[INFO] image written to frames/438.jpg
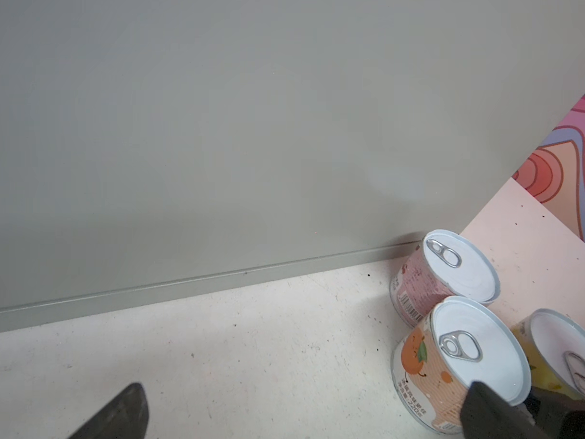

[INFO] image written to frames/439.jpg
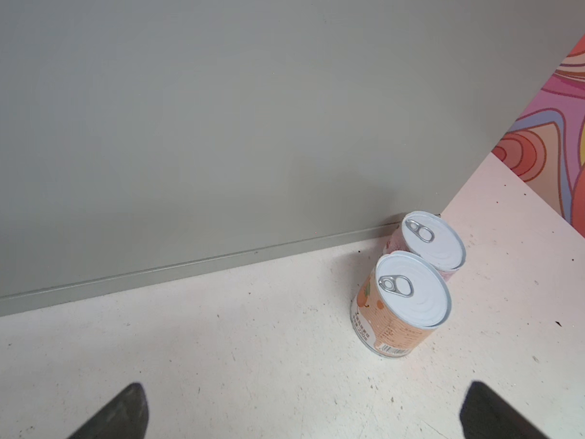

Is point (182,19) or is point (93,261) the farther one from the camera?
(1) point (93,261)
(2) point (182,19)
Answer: 1
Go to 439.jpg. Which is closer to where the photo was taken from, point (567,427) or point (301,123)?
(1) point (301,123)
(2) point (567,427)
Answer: 1
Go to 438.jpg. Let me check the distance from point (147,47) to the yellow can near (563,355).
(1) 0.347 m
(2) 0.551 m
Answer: 1
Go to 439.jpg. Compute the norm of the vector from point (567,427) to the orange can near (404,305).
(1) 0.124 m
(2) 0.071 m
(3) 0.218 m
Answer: 3
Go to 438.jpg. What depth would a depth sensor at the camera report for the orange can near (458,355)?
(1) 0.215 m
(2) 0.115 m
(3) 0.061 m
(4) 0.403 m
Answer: 1
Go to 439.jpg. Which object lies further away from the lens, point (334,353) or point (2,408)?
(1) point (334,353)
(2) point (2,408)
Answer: 1
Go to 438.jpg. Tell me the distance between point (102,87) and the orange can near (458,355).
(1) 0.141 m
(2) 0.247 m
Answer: 2
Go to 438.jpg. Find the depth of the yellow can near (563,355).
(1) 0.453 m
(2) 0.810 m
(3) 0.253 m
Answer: 3
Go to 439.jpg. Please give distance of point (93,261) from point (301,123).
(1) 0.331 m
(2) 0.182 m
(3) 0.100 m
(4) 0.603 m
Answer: 2
